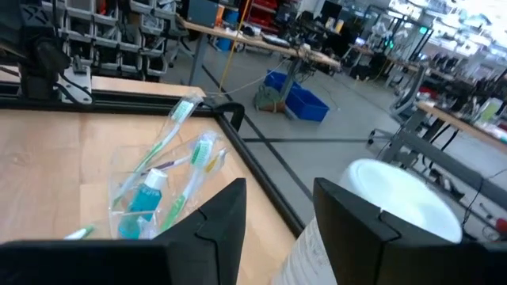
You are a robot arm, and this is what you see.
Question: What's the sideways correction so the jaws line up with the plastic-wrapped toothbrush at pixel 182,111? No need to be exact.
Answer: Left: 10 cm.

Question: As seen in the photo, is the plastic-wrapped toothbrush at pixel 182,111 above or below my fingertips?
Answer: Above.

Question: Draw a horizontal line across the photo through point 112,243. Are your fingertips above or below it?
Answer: Above.

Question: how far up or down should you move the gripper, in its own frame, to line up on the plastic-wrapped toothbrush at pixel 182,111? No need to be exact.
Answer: Down: 2 cm.

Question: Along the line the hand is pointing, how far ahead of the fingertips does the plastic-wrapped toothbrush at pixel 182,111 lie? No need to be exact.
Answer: Approx. 22 cm.

